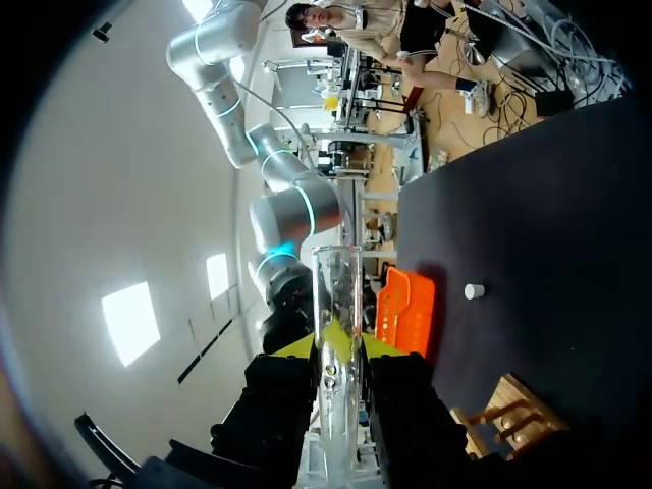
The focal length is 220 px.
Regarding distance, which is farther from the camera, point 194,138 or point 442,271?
point 194,138

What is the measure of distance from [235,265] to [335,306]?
3974 mm

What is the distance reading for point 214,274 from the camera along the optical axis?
277.8 centimetres

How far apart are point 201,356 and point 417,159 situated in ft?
11.110

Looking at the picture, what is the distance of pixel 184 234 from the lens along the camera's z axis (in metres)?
2.077

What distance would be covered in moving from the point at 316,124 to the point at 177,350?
5542 millimetres

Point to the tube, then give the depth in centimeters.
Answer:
(334, 307), 9.9 centimeters

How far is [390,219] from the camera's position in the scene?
7.391 ft

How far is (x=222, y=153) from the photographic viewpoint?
9.274 ft

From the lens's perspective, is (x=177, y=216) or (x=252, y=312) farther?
(x=252, y=312)

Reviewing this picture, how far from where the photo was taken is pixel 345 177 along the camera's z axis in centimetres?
480.5

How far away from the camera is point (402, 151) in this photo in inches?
83.09

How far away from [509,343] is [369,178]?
472.3 cm

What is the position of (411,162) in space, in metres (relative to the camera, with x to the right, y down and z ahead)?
(0.755, -0.945, 1.973)

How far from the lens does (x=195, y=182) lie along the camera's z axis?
2200 mm

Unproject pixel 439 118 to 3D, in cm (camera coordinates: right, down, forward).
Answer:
(90.4, -120.4, 147.2)

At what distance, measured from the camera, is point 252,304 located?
4161mm

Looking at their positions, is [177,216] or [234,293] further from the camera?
[234,293]
